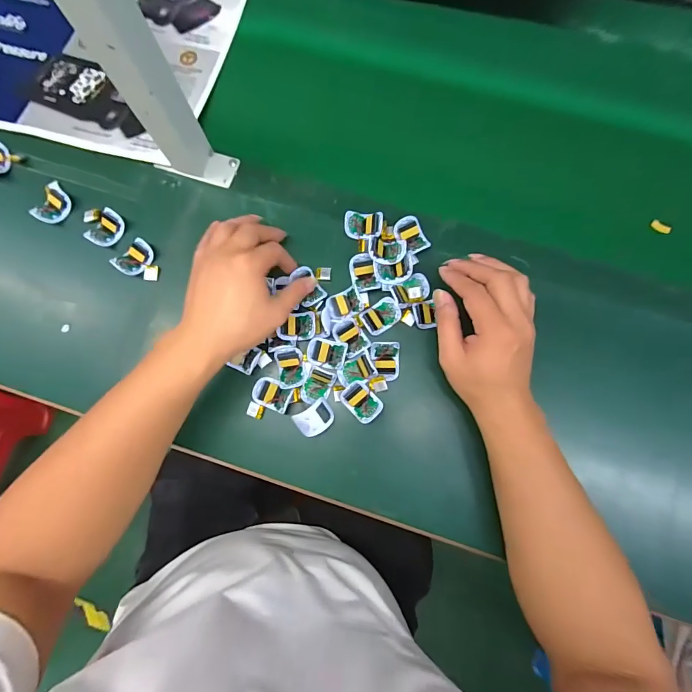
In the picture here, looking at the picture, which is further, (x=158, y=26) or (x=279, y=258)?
(x=158, y=26)

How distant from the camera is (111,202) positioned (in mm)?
465

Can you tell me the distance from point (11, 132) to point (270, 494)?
55.7 centimetres

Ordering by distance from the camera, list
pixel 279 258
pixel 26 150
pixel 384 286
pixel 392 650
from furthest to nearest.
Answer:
pixel 26 150, pixel 384 286, pixel 279 258, pixel 392 650

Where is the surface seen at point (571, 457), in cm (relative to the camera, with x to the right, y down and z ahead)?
(27.5, 13.5, 48.1)

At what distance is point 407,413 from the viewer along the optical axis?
496mm

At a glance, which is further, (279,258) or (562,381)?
(562,381)

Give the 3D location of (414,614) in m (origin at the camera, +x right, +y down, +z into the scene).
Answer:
(0.096, 0.375, 0.553)

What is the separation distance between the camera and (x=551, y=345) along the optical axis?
0.528 metres

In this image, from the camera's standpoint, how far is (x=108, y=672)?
227 mm

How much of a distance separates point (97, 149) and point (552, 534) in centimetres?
64.6

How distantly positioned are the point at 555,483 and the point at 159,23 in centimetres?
72.8

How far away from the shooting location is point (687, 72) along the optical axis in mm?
591

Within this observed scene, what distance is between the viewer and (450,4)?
0.582m

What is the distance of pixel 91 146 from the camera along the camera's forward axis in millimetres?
478

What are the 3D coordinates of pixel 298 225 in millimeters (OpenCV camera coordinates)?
(-56, -141, 458)

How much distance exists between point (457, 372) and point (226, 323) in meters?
0.213

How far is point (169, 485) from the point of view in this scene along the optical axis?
1.781ft

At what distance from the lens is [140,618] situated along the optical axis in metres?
0.341

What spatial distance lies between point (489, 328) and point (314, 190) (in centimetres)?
26.4

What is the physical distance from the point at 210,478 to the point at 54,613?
260 mm

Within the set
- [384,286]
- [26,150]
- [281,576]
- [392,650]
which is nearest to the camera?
[392,650]

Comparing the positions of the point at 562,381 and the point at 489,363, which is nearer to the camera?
the point at 489,363
